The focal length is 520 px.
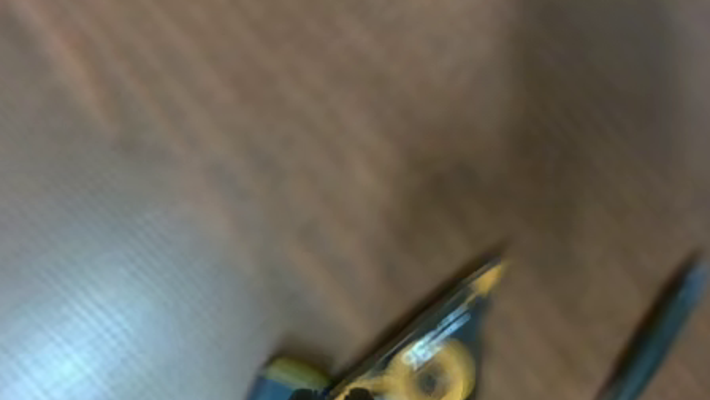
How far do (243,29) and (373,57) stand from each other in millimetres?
48

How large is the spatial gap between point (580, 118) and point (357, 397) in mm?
158

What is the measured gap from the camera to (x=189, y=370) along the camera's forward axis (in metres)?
0.181

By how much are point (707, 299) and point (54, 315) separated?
247mm

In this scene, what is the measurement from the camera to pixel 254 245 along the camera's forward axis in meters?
0.186

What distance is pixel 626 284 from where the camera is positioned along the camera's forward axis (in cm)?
20.2

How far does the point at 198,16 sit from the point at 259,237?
82 mm

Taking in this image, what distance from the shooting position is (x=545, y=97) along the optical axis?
20.1 cm

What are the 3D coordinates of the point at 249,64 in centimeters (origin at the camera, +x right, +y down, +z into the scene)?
(-3.9, -4.9, 18.8)

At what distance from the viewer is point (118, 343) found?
0.178m

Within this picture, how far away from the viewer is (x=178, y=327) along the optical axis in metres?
0.181

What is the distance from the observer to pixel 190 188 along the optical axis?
7.24 inches

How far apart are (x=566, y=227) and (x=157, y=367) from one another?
0.161 m

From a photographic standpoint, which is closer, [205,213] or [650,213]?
[205,213]

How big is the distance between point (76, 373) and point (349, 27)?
0.525ft

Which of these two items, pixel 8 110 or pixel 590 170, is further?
pixel 590 170

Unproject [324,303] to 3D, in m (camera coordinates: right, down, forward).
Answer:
(-0.012, 0.038, 0.188)

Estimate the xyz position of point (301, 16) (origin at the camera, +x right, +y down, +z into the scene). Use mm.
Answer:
(-20, -67, 191)

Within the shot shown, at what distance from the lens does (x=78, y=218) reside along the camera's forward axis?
0.586 feet

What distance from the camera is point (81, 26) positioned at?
0.596ft
